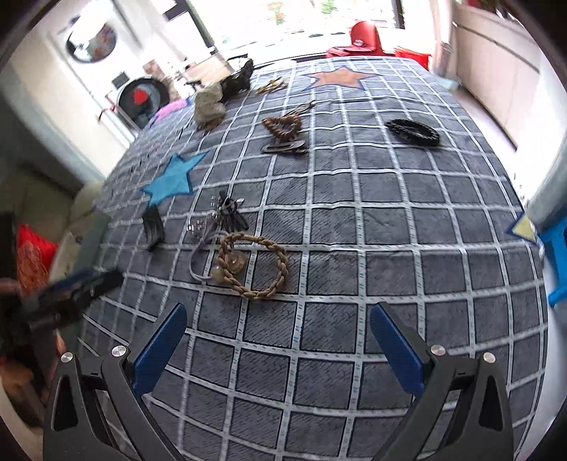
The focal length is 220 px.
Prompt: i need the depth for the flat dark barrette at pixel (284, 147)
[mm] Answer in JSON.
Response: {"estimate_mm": 227}

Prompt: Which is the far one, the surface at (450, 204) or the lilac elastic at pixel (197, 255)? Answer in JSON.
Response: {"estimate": "lilac elastic at pixel (197, 255)"}

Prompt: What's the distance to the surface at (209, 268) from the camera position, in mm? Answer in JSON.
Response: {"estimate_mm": 184}

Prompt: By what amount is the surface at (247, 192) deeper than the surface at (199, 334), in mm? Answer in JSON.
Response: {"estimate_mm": 56}

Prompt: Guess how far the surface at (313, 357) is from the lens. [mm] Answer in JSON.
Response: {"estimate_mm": 127}

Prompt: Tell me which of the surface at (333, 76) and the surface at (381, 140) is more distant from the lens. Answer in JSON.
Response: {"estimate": "surface at (333, 76)"}

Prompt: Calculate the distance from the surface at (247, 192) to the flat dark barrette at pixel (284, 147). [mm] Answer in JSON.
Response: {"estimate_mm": 68}

